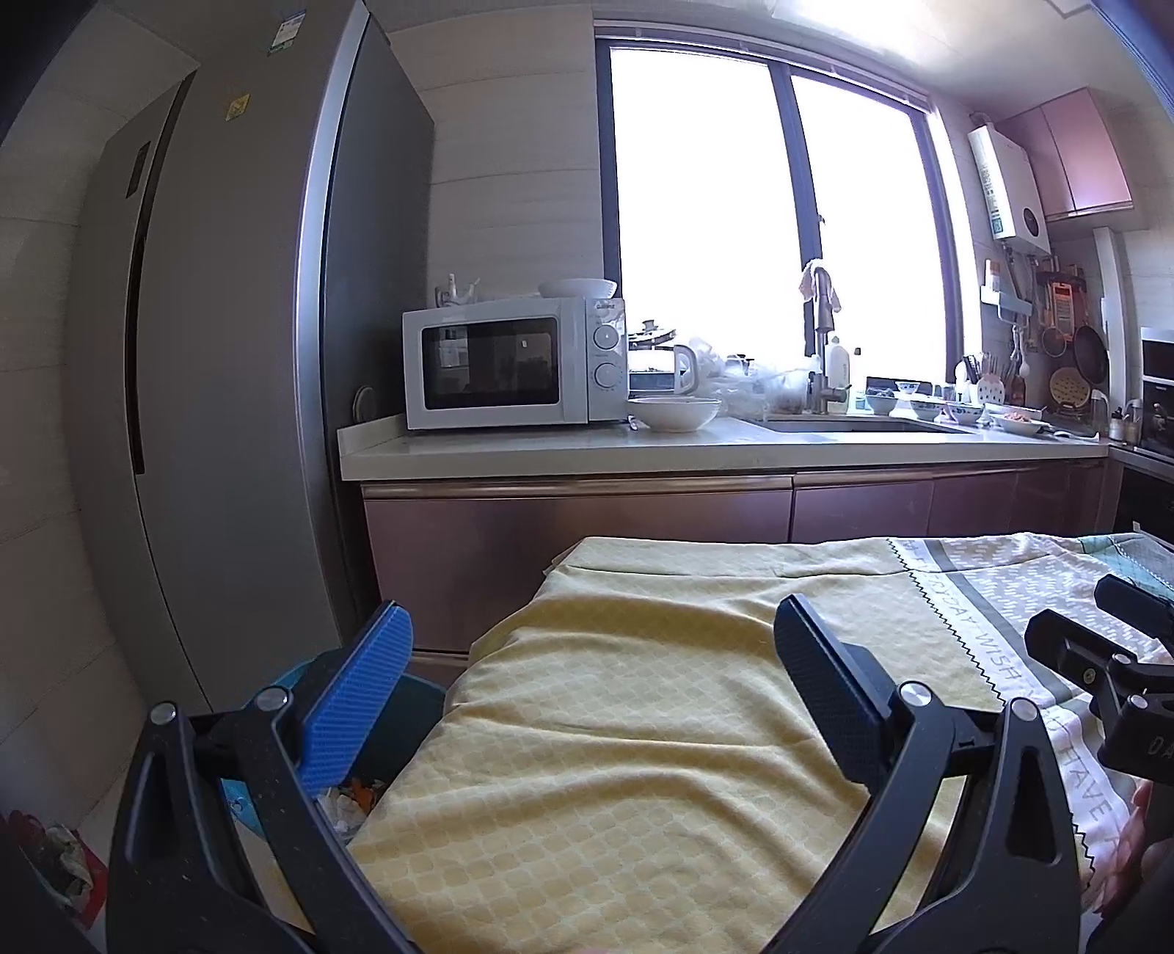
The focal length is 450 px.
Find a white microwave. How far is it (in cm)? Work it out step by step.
Pixel: (511, 362)
Edge pixels: (513, 298), (518, 424)
Apparent size = sqrt((518 - 513)^2 + (424 - 298)^2) = 126 px
Actual size ≈ 24.5 cm
Distance from the camera = focal length * actual size / apparent size = 450 * 24.5 / 126 = 87.5 cm
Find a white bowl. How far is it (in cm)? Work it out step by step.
Pixel: (679, 415)
Edge pixels: (630, 414), (716, 414)
Apparent size = 716 - 630 = 86 px
Actual size ≈ 16.4 cm
Distance from the camera = focal length * actual size / apparent size = 450 * 16.4 / 86 = 85.8 cm
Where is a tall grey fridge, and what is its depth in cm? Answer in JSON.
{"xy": [246, 276], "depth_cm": 51.0}
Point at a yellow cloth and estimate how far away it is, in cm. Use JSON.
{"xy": [625, 780], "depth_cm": 18.8}
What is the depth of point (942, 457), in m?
0.698
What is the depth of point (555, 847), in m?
0.150
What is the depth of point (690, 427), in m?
0.830
